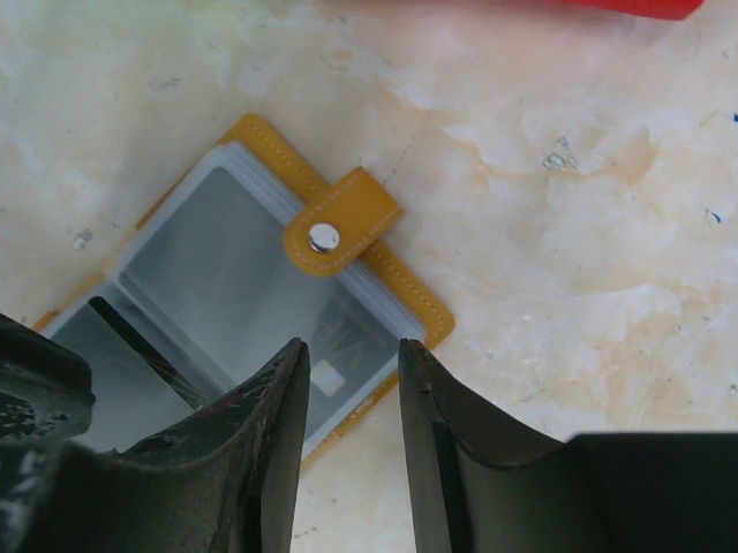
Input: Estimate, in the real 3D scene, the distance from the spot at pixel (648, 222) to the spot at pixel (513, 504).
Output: 0.155 meters
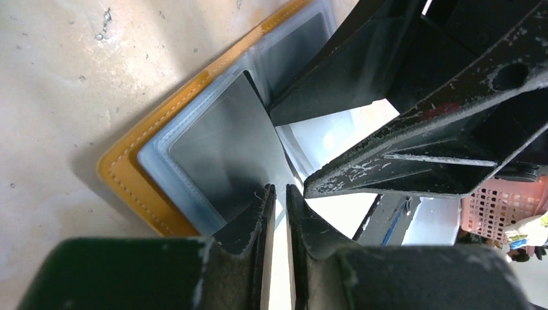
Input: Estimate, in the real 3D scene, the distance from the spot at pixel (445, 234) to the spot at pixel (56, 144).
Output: 0.788 meters
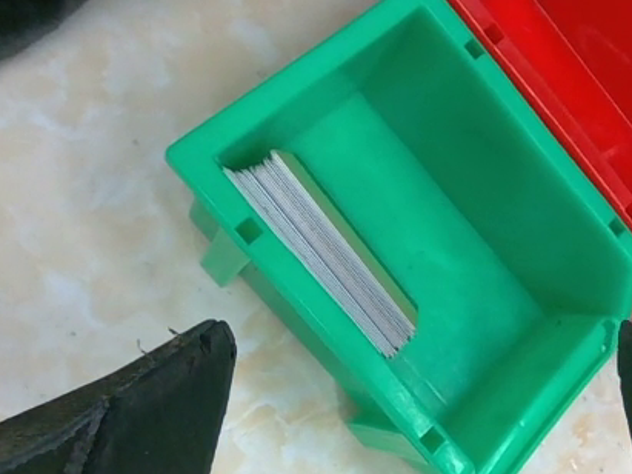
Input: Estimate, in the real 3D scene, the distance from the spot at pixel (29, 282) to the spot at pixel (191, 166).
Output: 0.097 meters
